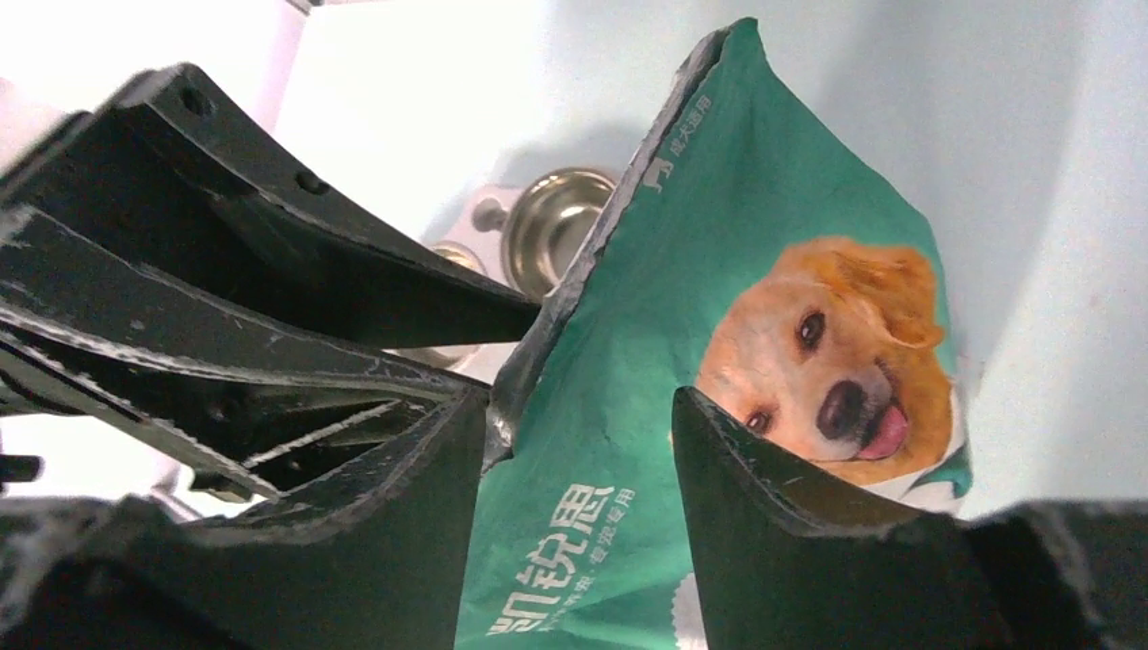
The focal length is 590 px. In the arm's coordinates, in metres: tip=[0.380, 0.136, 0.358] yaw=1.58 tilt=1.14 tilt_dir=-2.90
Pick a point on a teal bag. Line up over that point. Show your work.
Teal bag: pixel (754, 226)
Going straight down, the gripper lands at: (628, 403)
Gap right in the picture ≈ 0.039 m
Gap up in the picture ≈ 0.057 m
Picture right, in the arm's axes = (cos(yaw), sin(yaw)) = (cos(1.58), sin(1.58)) = (-0.009, 1.000)
Picture up, in the arm's axes = (-sin(yaw), cos(yaw)) = (-1.000, -0.009)
Move = gap right * picture right + gap up * picture up = 0.039 * (-0.009, 1.000) + 0.057 * (-1.000, -0.009) = (-0.057, 0.038) m
Target = tip + move = (0.380, 0.136) + (-0.057, 0.038) = (0.323, 0.174) m
Distance to move = sqrt((-0.057)^2 + 0.038^2) = 0.069 m
Lined up already (within 0.02 m)? 0.069 >= 0.02, so no
